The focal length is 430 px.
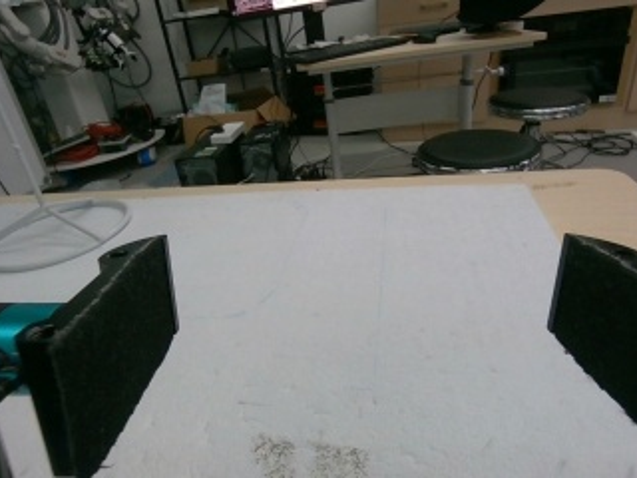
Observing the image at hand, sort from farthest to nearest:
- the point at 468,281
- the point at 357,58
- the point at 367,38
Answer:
the point at 367,38
the point at 357,58
the point at 468,281

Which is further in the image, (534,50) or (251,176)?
(534,50)

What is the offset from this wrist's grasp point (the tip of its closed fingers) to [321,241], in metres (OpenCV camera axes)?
(-0.006, -0.004, 0.242)

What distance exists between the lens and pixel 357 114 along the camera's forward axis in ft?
6.195

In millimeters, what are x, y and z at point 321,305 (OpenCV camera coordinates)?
(2, 43, 282)

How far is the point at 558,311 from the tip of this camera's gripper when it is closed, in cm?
4.9

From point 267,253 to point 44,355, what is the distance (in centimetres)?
28.7

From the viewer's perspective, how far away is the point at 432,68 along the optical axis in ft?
7.843

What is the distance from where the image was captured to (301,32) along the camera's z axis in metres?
2.950

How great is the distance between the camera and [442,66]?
7.798 feet

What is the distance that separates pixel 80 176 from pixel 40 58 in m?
0.717

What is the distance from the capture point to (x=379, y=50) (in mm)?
1447

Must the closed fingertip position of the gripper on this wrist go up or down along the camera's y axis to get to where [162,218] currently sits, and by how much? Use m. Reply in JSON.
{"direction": "up", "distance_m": 0.027}

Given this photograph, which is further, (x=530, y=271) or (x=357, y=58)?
(x=357, y=58)

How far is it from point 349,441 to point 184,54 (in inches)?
133.78

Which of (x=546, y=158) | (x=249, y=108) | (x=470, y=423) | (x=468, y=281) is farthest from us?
(x=249, y=108)

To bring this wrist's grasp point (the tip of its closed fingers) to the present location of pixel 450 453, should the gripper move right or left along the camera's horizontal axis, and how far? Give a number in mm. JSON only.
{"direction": "right", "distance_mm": 48}

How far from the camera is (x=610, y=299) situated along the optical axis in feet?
0.266

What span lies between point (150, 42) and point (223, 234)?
3.194 metres

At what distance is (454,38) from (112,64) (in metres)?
2.148

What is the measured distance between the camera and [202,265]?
34.2cm

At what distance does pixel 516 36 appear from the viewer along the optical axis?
1350 millimetres

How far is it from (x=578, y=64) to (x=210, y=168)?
196.4 centimetres

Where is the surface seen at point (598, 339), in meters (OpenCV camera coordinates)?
(0.055, 0.020, 0.085)

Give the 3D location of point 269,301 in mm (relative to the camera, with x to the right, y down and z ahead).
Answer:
(-33, 42, 292)

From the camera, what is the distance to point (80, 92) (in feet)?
8.888

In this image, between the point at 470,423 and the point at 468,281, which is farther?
the point at 468,281
